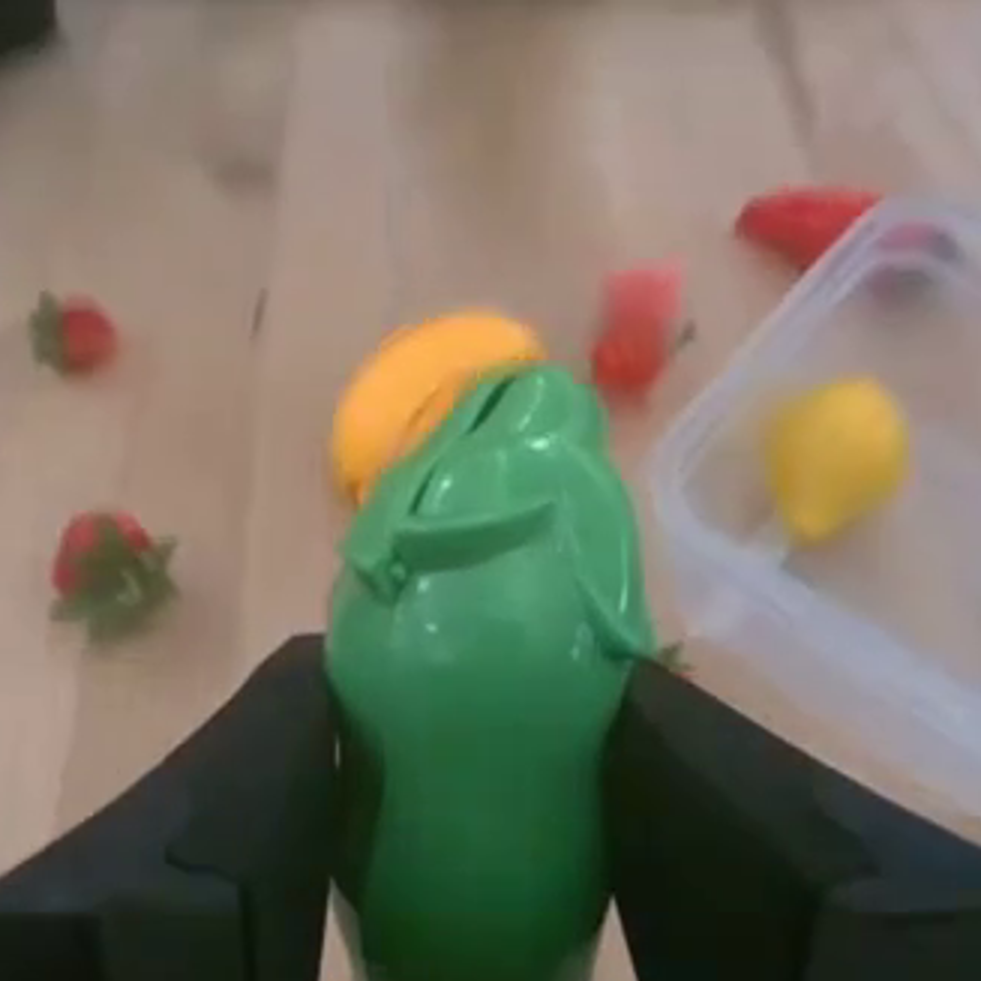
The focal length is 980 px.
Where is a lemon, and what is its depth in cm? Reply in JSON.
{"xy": [838, 430], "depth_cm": 30.0}
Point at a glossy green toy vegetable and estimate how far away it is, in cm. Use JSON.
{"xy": [490, 640], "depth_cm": 8.5}
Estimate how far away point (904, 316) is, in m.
0.38
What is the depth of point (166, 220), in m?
0.42
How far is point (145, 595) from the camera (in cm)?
30.5
